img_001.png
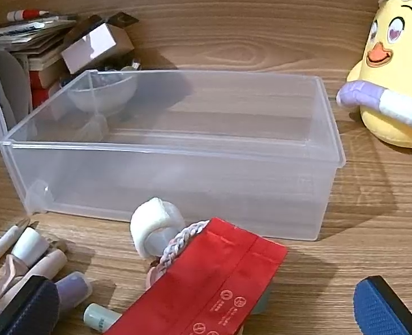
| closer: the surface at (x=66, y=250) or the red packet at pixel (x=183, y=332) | The red packet at pixel (x=183, y=332). |
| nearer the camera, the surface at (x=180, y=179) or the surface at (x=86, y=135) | The surface at (x=180, y=179). |
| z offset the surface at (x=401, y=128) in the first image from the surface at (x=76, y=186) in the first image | 0.043m. |
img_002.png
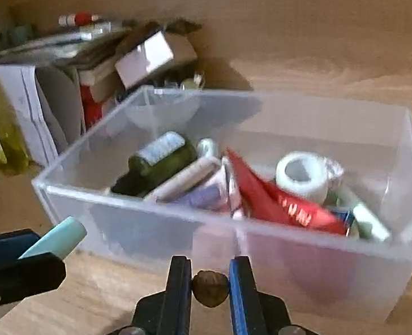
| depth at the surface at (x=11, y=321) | 0.226m. |
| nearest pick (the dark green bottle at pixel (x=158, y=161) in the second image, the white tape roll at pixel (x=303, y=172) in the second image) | The white tape roll. |
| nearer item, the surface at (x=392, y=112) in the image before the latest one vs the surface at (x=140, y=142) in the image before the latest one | The surface at (x=392, y=112) in the image before the latest one. |
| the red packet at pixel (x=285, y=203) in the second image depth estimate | 0.217m. |
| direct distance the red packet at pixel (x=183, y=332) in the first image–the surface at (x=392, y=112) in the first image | 0.259m. |
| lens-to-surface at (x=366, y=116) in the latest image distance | 0.275m. |
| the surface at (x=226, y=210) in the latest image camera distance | 0.277m. |
